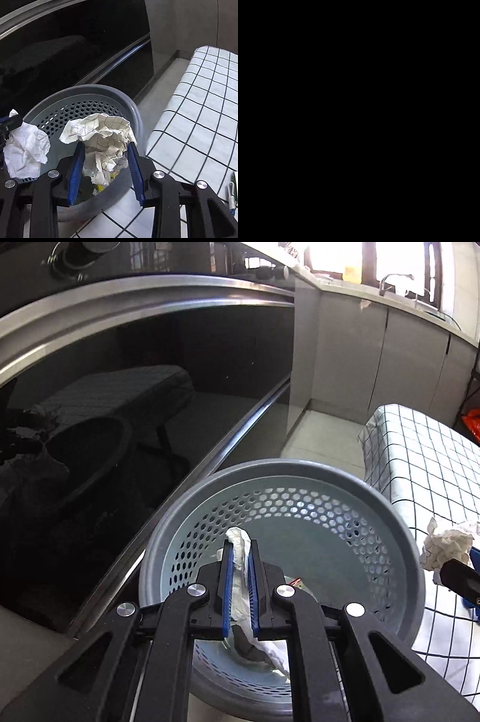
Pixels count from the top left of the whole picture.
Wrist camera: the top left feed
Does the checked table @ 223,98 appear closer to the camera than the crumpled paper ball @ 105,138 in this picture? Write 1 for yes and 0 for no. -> 0
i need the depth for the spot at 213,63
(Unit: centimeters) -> It's about 31.8 centimeters away.
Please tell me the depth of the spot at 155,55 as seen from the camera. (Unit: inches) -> The depth is 32.2 inches.
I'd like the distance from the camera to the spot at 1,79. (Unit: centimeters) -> Its depth is about 25.6 centimeters.
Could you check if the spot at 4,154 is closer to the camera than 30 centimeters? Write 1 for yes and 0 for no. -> 1
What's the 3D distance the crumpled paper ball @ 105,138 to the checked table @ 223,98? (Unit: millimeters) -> That's roughly 258 millimeters.
